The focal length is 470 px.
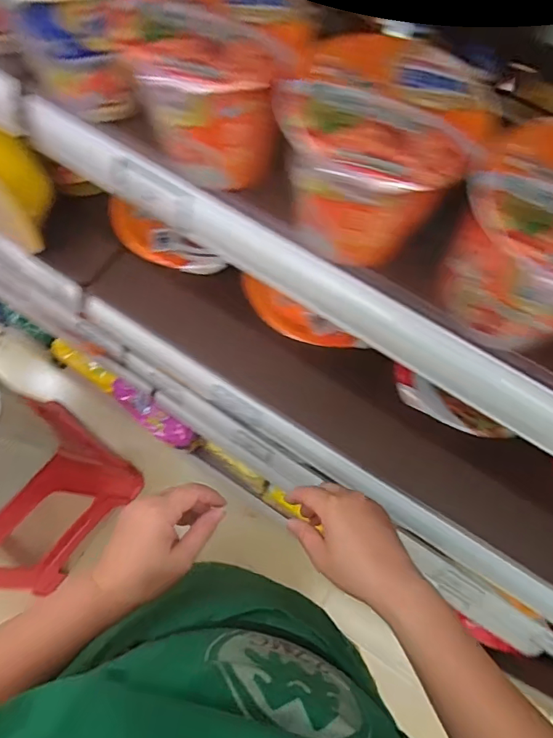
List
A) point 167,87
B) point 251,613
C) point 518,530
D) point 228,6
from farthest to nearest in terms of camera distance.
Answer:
point 518,530, point 251,613, point 228,6, point 167,87

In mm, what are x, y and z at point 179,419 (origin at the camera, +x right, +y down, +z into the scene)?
(-229, 120, 1103)

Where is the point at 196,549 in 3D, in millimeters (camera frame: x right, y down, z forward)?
(-68, 151, 393)

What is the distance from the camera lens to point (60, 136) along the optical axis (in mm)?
379

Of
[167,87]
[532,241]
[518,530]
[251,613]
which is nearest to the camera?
[532,241]

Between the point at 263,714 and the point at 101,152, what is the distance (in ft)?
1.30

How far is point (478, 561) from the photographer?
0.54 m

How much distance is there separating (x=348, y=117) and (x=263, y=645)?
32.7cm

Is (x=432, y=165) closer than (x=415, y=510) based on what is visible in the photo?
Yes

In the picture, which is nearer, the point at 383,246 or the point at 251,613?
the point at 383,246

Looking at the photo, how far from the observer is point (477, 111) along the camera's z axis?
0.829 feet

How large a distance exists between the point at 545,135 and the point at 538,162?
1.9cm

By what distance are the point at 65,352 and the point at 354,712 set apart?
1089 millimetres

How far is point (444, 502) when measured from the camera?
0.72 m

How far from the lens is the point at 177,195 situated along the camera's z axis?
1.159 feet

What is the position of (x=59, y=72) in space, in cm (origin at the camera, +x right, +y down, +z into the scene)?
(-15.0, -20.5, 32.4)

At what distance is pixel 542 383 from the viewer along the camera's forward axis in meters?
0.30

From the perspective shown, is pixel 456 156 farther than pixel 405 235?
No

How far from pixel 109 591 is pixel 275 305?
0.32m

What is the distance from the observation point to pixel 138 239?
55.2cm

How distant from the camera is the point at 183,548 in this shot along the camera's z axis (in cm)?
38.7

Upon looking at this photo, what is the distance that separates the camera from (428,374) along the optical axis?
0.36 meters

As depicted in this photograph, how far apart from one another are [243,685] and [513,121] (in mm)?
340
